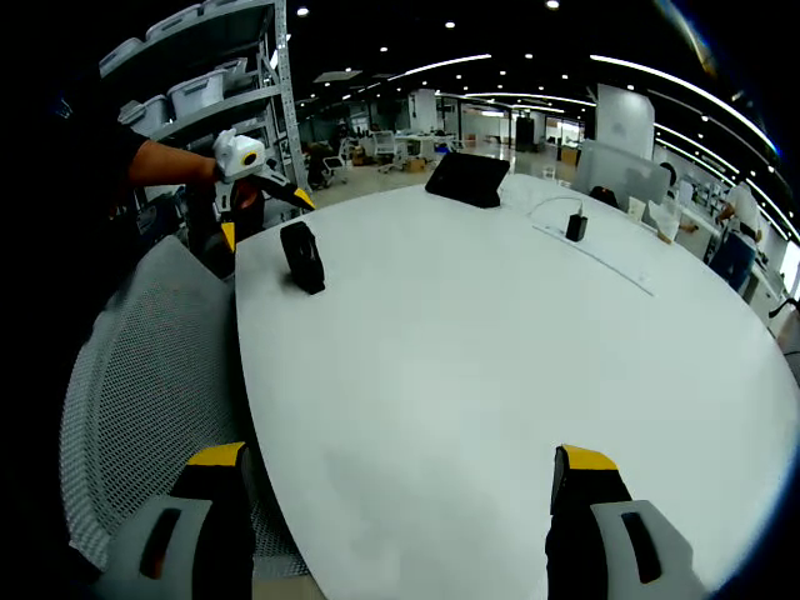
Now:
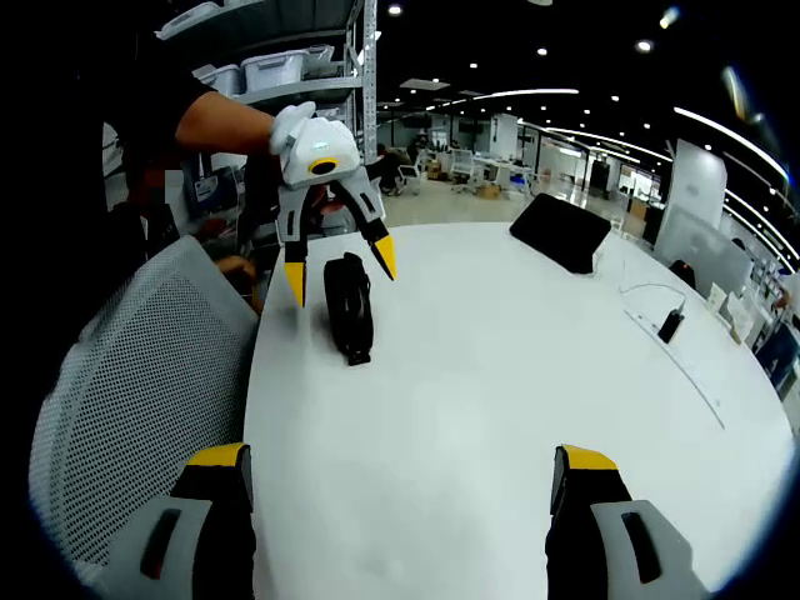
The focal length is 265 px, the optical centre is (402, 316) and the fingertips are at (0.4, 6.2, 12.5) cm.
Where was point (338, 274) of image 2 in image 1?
[290, 234]
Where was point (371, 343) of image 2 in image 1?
[323, 278]
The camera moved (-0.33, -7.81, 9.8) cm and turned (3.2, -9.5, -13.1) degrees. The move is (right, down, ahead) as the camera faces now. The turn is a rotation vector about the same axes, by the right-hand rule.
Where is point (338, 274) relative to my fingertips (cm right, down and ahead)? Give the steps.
Same point in image 1: (290, 234)
Lens distortion: too large to triangulate
Estimated depth: about 27.7 cm
Right of the camera: about -7.0 cm
Down from the camera: about -4.6 cm
From the fingertips = (right, down, depth) - fingertips = (-7.0, -4.6, 27.7) - (0.4, 6.2, 12.5) = (-7.4, -10.8, 15.2) cm
Between the fingers? no
